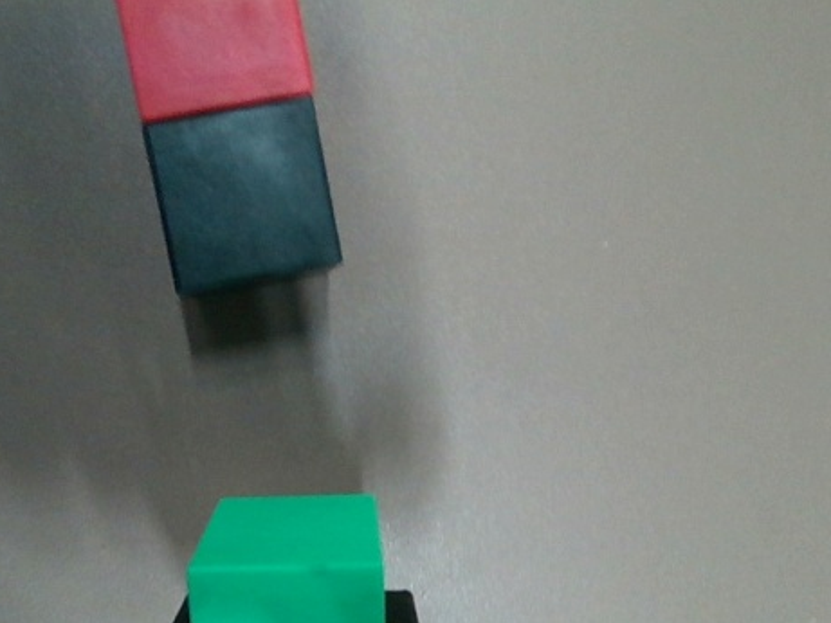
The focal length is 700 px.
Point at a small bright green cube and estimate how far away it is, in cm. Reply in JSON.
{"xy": [287, 569], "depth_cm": 12.2}
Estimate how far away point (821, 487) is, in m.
0.200
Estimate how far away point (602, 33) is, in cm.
18.0
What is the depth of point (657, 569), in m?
0.198
